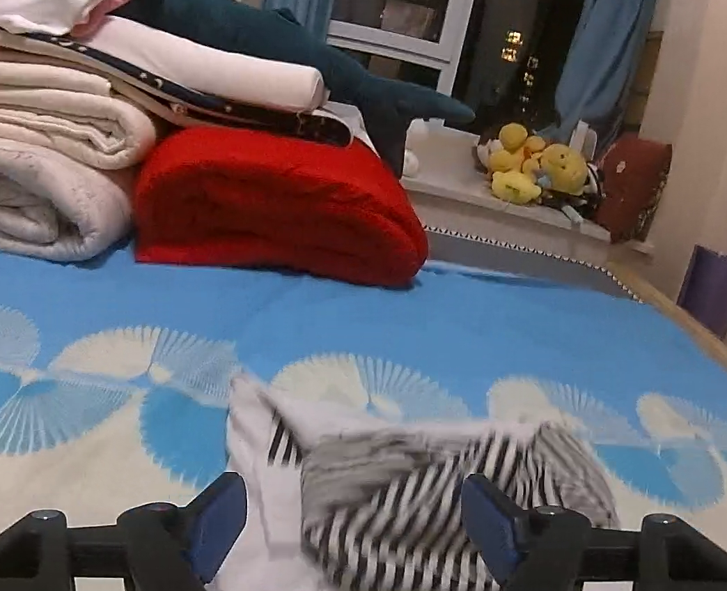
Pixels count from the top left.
- the bed cover at x=441, y=325 camera distance: 94.4 cm
- distant one of the small black-and-white striped garment at x=427, y=506, the red folded blanket at x=274, y=206: the red folded blanket
- dist the small black-and-white striped garment at x=427, y=506 to the red folded blanket at x=274, y=206: 64.8 cm
- the shark plush at x=260, y=32 range from camera: 100.6 cm
- camera-to-point x=411, y=95 distance: 106.9 cm
